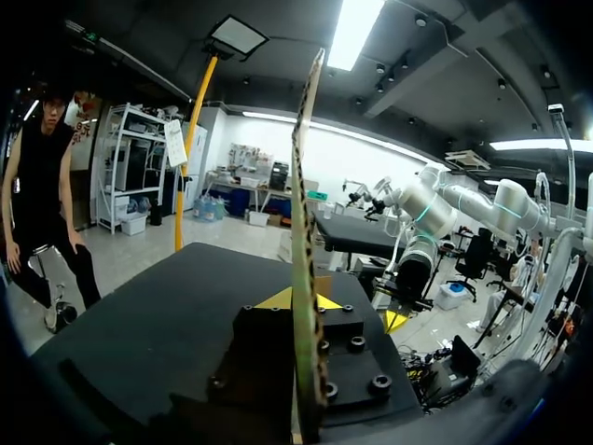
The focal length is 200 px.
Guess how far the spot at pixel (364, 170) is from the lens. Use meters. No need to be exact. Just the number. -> 4.7
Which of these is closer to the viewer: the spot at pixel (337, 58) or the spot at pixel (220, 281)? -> spot at pixel (220, 281)
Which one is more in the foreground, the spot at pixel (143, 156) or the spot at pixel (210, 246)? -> spot at pixel (210, 246)
